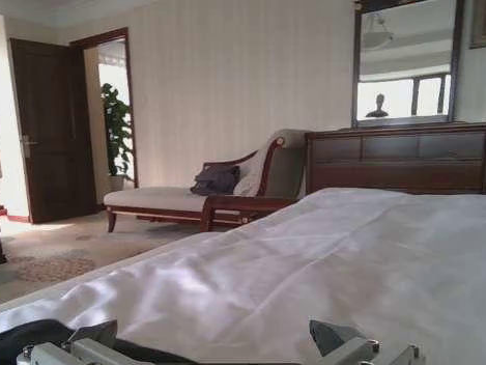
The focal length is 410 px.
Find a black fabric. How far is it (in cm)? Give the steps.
Position in the image: (219, 179)
Opposite edges: (196, 180), (237, 180)
Size in pixels = 237 − 196 = 41 px
Actual size ≈ 36.3 cm
Distance from the camera = focal length × actual size / size in pixels = 410 × 36.3 / 41 = 363.0 cm
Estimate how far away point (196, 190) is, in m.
3.558
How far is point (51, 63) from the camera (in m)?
4.582
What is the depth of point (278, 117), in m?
3.588
